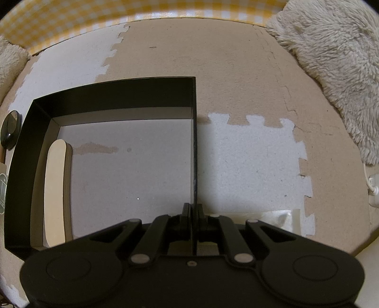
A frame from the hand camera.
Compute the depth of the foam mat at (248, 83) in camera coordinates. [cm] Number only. 22.7
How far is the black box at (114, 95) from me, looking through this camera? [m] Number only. 0.149
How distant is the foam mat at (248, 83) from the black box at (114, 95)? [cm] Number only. 18.2
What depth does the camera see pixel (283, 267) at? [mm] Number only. 45
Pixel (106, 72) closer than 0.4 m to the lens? yes
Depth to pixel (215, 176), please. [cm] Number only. 18.3
